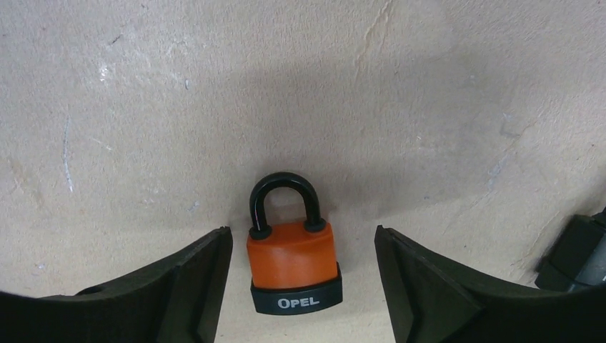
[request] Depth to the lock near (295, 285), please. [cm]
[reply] Roughly 15.0 centimeters.
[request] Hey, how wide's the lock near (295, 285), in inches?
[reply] Best guess: 1.6 inches.
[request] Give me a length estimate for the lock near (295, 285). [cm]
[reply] 7.1 centimeters.
